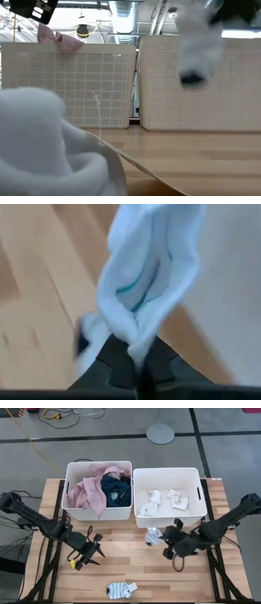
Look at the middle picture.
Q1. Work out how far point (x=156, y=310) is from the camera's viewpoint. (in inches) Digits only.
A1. 3.5

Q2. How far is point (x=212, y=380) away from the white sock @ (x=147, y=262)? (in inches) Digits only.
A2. 8.9

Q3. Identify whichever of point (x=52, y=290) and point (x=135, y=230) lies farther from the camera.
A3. point (x=52, y=290)

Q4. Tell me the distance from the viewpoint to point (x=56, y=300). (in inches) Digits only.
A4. 11.9

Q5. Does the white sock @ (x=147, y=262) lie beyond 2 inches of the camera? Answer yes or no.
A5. Yes.

